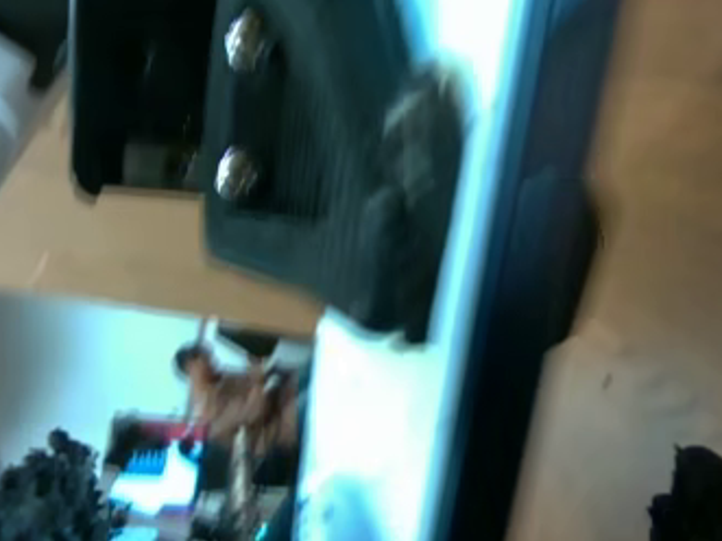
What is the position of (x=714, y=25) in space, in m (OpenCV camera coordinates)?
(0.206, -0.143, 0.392)

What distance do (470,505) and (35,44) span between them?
0.596 feet

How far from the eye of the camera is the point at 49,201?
2.570 feet

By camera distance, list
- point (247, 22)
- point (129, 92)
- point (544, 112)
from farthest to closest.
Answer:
point (129, 92) > point (247, 22) > point (544, 112)

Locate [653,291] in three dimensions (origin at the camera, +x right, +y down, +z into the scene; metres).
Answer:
(0.175, 0.012, 0.415)

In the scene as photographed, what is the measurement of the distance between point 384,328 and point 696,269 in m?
0.363

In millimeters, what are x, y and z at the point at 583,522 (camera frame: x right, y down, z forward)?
(143, 160, 456)

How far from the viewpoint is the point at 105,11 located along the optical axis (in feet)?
0.397

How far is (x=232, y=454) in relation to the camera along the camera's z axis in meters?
3.237

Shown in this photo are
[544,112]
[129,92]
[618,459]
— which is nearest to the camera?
[544,112]

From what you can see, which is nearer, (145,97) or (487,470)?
(487,470)

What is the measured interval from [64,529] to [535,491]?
48.6 cm

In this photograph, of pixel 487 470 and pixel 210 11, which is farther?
pixel 210 11

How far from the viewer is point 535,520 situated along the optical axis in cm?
51.8

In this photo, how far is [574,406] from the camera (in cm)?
48.4

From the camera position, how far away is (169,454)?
3388 millimetres

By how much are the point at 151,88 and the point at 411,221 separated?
0.271 ft

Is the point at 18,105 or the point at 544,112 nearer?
the point at 544,112

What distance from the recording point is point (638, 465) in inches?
16.08

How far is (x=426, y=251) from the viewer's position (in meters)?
0.064

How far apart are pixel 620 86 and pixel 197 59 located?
1.398 ft

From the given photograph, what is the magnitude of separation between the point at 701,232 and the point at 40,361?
3922 millimetres

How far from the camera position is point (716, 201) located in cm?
37.0
